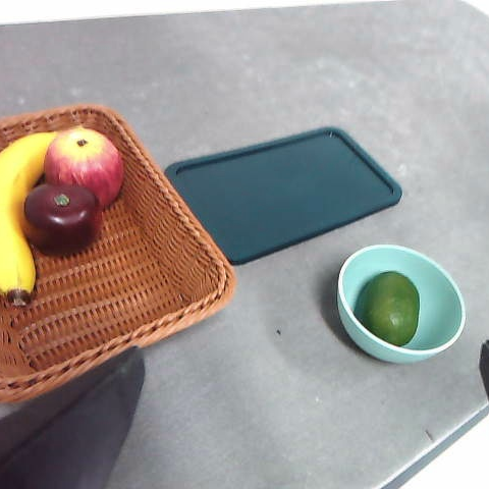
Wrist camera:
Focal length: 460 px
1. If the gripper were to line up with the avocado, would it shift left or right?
right
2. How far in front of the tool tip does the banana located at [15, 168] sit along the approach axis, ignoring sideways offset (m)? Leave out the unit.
0.317
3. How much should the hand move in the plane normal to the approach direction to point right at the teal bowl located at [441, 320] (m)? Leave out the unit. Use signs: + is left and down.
[-0.120, 0.151]
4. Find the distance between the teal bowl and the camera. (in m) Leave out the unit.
0.441
